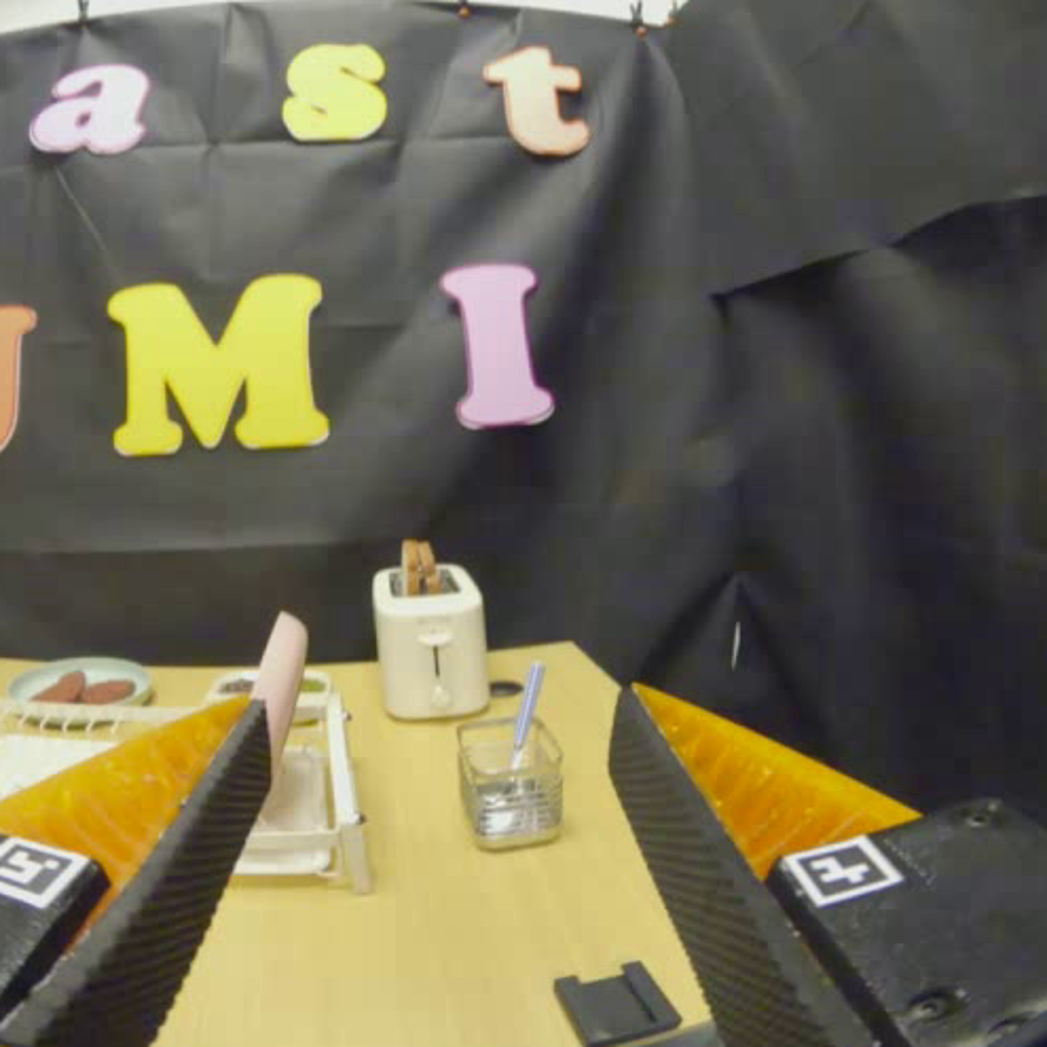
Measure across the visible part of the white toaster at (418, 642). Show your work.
Actual size ≈ 12.1 cm
Endpoints: (377, 644), (482, 639)
Size in the image = √((482 − 377)² + (644 − 639)²) = 105 px
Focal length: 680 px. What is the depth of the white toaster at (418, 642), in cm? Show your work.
Distance = focal length × actual size / size in the image = 680 × 12.1 / 105 = 78.4 cm
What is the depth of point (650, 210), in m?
1.183
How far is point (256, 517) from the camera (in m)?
1.056
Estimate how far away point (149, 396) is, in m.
1.027
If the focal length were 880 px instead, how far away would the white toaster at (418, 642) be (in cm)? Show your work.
Distance = focal length × actual size / size in the image = 880 × 12.1 / 105 = 101.4 cm
